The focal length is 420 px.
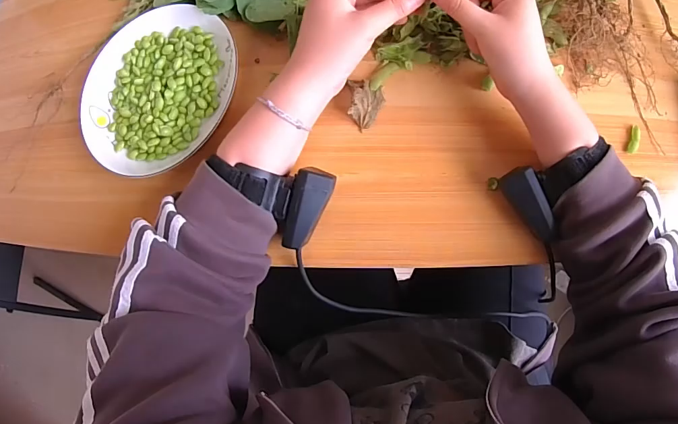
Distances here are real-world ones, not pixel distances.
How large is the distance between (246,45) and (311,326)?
34.7cm

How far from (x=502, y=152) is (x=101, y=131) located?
0.433 m

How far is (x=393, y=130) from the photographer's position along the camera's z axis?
1.276 ft

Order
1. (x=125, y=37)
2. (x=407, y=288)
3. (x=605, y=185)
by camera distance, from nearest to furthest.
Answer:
(x=605, y=185), (x=125, y=37), (x=407, y=288)

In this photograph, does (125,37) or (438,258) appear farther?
(125,37)

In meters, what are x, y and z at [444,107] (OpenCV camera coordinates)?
(0.103, -0.102, 0.388)

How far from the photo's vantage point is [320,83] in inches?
12.78

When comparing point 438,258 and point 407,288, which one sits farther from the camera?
point 407,288

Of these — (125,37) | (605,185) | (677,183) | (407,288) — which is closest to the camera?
(605,185)

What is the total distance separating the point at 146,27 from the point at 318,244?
1.071ft

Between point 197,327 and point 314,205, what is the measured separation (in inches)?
5.42

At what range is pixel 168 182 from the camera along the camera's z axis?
0.393 m

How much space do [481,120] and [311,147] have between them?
0.169m

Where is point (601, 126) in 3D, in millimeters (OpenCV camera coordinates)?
(278, -89, 370)

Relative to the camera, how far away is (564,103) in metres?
0.299

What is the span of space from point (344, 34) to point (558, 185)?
0.717 feet

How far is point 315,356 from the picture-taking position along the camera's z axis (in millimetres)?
461

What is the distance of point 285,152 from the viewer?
1.115 ft

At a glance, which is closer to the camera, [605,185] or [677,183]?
[605,185]

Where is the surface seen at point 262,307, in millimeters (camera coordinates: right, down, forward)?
(-110, 138, 580)

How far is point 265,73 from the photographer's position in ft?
1.383

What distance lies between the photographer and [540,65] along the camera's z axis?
0.979 ft

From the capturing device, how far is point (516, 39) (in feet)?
0.968
